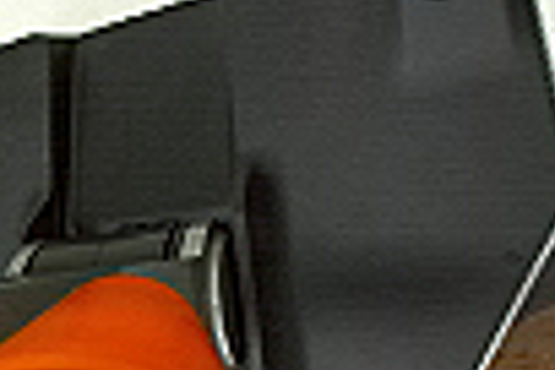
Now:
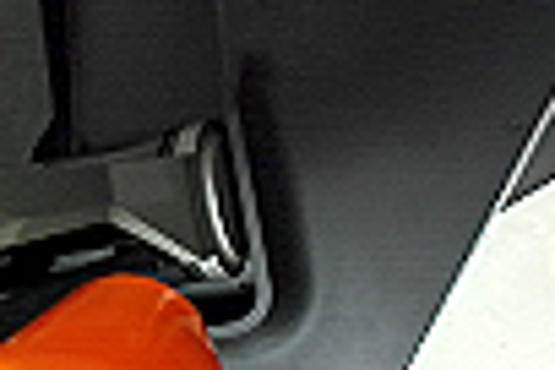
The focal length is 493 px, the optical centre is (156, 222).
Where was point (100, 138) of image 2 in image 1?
[96, 220]
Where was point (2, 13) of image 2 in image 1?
[11, 86]
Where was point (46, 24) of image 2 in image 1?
[54, 102]
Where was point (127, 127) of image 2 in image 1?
[126, 212]
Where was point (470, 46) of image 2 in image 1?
[473, 178]
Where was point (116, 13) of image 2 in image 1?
[125, 100]
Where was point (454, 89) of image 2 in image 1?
[457, 217]
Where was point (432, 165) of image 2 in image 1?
[435, 289]
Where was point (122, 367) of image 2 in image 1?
on the gripper
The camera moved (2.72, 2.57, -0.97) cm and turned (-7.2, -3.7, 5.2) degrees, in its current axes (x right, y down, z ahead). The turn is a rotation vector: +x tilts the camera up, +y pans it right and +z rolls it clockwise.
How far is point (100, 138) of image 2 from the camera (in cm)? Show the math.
Match in image 1: (96, 220)
Lens distortion: small
With the camera's turn undone = (96, 220) rotated by (7.2, 3.7, -5.2) degrees = (125, 162)
Shift in x = 125 - 100 = 25 px
Pixels from centre = 125 - 156 = -31 px
Depth = (focal length · move right - pixels from centre · move ahead) / shift = (493 · 2.72 - (-31) · (-0.97)) / 25 = (1340.96 - 30.07) / 25 = 1310.89 / 25 = 52.4 cm
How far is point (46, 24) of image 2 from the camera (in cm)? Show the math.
Match in image 1: (54, 102)
Lens distortion: small
With the camera's turn undone = (54, 102) rotated by (7.2, 3.7, -5.2) degrees = (70, 45)
Shift in x = 70 - 46 = 24 px
Pixels from centre = 70 - 156 = -86 px
Depth = (focal length · move right - pixels from centre · move ahead) / shift = (493 · 2.72 - (-86) · (-0.97)) / 24 = (1340.96 - 83.42) / 24 = 1257.54 / 24 = 52.4 cm
